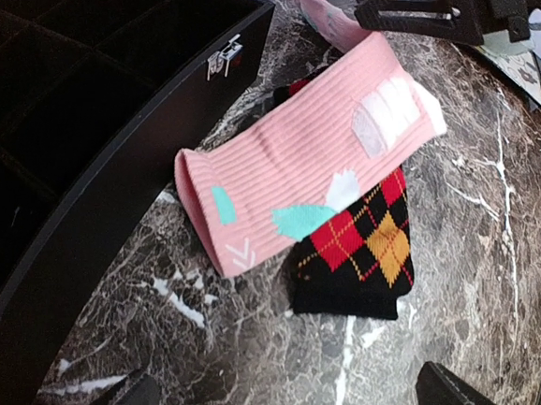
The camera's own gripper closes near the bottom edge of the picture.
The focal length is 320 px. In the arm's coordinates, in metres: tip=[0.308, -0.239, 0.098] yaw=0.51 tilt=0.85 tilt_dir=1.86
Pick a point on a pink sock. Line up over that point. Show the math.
Pink sock: at (256, 194)
Going straight down, the gripper lands at: (251, 372)
Gap right in the picture ~ 0.000 m
Gap up in the picture ~ 0.107 m
Picture right, in the arm's axes = (cos(yaw), sin(yaw)) = (cos(0.51), sin(0.51)) = (0.873, 0.488)
Picture up, in the arm's axes = (-sin(yaw), cos(yaw)) = (-0.488, 0.873)
Move = gap right * picture right + gap up * picture up = 0.000 * (0.873, 0.488) + 0.107 * (-0.488, 0.873) = (-0.052, 0.093) m
New position = tip + move = (0.308, -0.239) + (-0.052, 0.093) = (0.256, -0.146) m
Distance to move = sqrt((-0.052)**2 + 0.093**2) = 0.107 m
Already lined up (within 0.02 m)? 0.107 >= 0.02, so no
